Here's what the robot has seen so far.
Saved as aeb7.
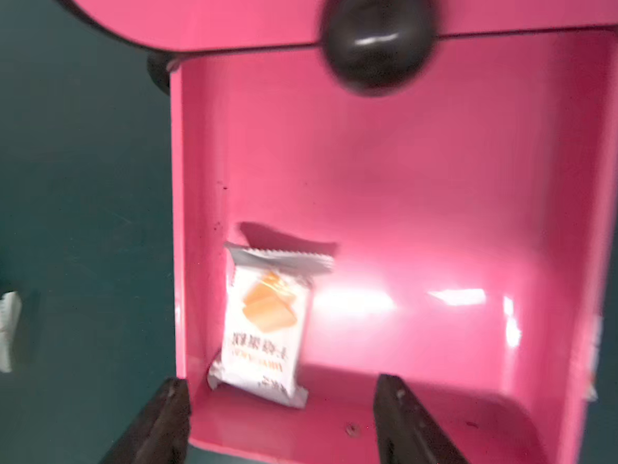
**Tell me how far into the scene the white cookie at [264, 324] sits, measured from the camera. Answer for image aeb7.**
18.3 cm

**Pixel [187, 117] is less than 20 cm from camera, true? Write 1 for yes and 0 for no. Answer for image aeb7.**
1

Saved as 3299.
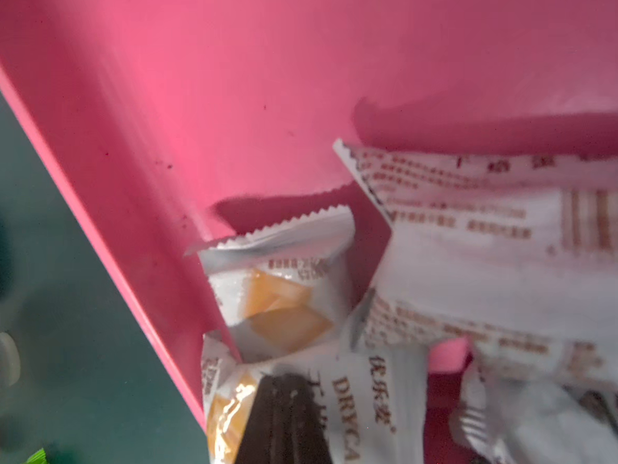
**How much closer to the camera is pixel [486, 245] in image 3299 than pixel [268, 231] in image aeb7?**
11.4 cm

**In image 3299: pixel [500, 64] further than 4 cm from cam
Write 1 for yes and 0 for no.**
1

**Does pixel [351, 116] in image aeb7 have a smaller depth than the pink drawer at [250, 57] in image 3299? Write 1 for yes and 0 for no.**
0

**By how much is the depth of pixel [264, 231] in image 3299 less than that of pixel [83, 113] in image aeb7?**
17.6 cm

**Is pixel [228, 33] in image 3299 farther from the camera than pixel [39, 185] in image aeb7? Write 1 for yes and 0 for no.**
0

